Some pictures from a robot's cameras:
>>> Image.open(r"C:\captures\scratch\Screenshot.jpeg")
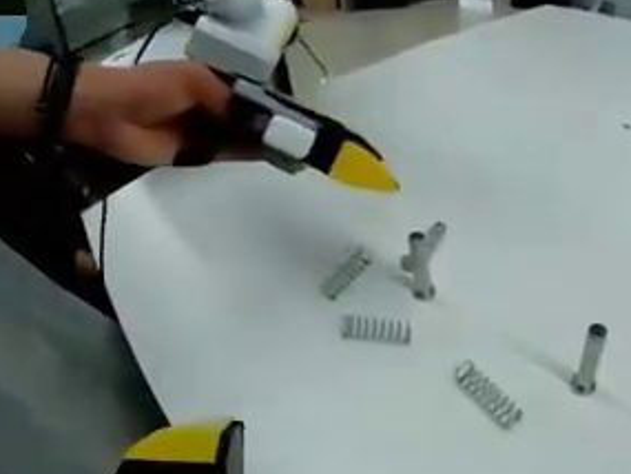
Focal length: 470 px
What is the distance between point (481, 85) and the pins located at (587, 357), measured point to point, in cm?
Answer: About 53.4 cm
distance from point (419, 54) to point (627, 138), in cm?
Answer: About 47.5 cm
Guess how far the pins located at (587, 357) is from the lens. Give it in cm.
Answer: About 23.1 cm
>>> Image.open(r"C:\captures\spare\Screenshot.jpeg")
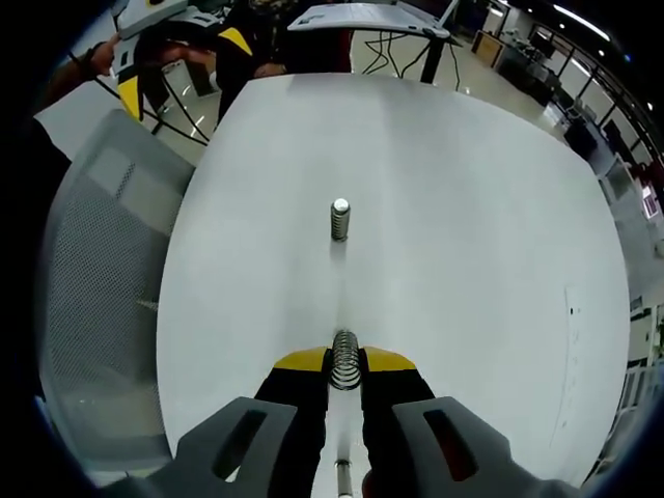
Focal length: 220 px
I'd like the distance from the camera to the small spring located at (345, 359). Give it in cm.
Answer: About 11.1 cm
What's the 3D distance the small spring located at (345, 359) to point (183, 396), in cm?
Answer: About 20.4 cm
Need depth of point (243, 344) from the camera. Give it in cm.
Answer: About 18.2 cm
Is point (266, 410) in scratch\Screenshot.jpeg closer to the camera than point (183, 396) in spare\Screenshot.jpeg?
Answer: No
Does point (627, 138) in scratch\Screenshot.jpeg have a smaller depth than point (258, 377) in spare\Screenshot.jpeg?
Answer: No
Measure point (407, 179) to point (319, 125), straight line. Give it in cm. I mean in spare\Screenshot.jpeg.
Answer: About 15.1 cm
